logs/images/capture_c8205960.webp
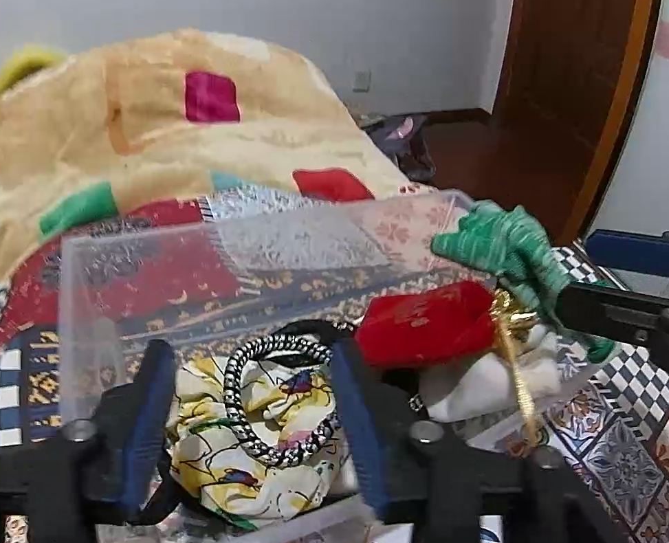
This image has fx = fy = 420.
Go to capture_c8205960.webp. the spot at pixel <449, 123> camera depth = 2153 mm
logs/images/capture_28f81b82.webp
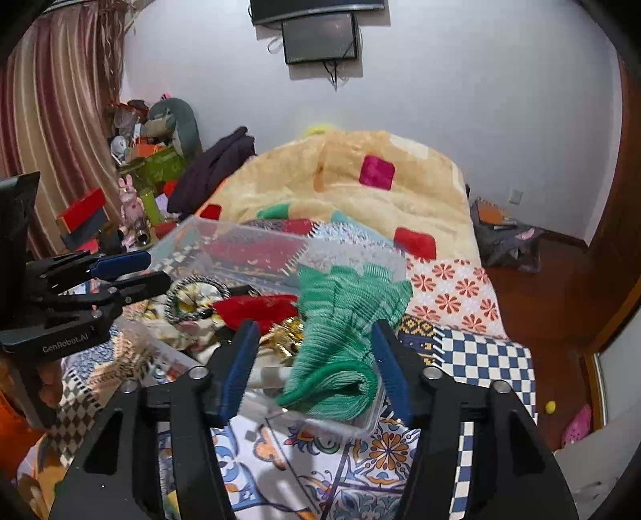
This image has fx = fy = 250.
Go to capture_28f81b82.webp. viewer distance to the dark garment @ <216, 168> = 762 mm
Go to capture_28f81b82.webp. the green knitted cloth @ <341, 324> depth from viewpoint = 135 mm
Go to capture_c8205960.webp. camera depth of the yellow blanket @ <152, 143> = 512 mm
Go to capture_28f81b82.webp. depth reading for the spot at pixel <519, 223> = 948 mm
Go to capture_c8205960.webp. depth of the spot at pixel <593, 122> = 1596 mm
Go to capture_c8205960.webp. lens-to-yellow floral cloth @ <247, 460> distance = 140 mm
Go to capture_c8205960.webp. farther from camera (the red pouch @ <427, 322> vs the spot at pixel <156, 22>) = the spot at pixel <156, 22>
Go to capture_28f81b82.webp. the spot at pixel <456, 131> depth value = 1074 mm
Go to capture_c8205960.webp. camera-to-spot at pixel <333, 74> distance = 1619 mm
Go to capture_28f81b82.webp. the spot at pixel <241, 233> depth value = 271 mm
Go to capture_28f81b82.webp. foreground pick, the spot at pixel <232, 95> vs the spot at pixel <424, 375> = the spot at pixel <424, 375>
